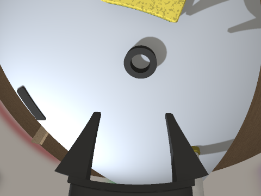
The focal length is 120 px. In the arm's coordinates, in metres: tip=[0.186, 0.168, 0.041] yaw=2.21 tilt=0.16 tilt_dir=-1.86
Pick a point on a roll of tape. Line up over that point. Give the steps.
Roll of tape: pixel (137, 70)
Going straight down, the gripper lands at: (139, 73)
Offset right in the picture ≈ -0.003 m
Offset up in the picture ≈ 0.002 m
Picture right, in the arm's axes = (cos(yaw), sin(yaw)) = (cos(2.21), sin(2.21)) = (-0.597, 0.803)
Picture up, in the arm's axes = (-sin(yaw), cos(yaw)) = (-0.803, -0.597)
Move = offset right × picture right + offset up × picture up = -0.003 × (-0.597, 0.803) + 0.002 × (-0.803, -0.597) = (0.000, -0.004) m
Goal = tip + move = (0.186, 0.168) + (0.000, -0.004) = (0.186, 0.164) m
Distance to move = √(0.000² + (-0.004)²) = 0.004 m
Lined up to begin with (within 0.02 m)? 0.004 < 0.02, so yes
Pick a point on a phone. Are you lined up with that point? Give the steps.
Phone: pixel (30, 104)
Going straight down, the gripper lands at: (139, 73)
Offset right in the picture ≈ -0.375 m
Offset up in the picture ≈ -0.122 m
Picture right, in the arm's axes = (cos(yaw), sin(yaw)) = (cos(2.21), sin(2.21)) = (-0.597, 0.803)
Picture up, in the arm's axes = (-sin(yaw), cos(yaw)) = (-0.803, -0.597)
Move = offset right × picture right + offset up × picture up = -0.375 × (-0.597, 0.803) + (-0.122) × (-0.803, -0.597) = (0.322, -0.228) m
Goal = tip + move = (0.186, 0.168) + (0.322, -0.228) = (0.508, -0.060) m
Distance to move = √(0.322² + (-0.228)²) = 0.395 m
Lined up (within 0.02 m)? 0.395 ≥ 0.02, so no
